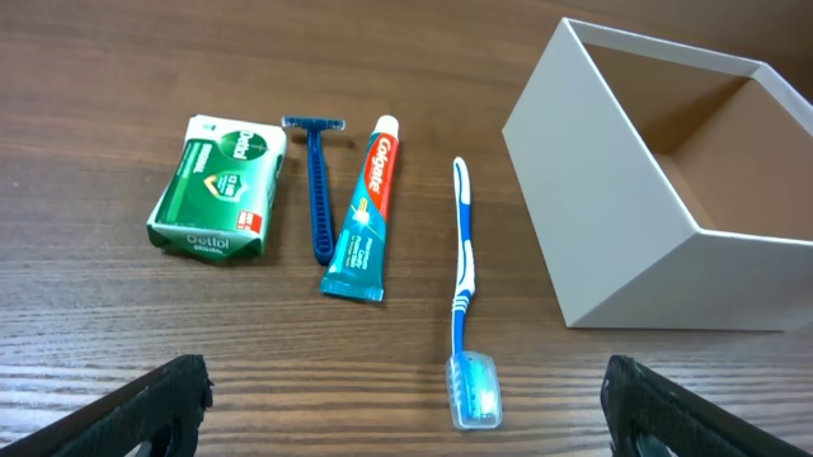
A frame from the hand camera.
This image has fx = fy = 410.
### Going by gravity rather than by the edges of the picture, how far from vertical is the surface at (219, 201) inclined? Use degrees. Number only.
84

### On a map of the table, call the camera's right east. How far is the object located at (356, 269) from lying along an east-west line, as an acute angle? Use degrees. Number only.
88

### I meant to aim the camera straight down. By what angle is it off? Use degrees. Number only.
39

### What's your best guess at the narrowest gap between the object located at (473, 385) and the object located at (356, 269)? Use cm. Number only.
3.9

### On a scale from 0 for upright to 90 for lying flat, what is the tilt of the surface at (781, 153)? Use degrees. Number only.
1

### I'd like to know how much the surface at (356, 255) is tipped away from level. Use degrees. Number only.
8

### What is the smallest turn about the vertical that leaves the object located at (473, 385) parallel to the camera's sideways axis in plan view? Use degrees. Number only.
90

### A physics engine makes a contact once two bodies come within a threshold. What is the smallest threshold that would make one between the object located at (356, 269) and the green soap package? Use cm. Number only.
3.4

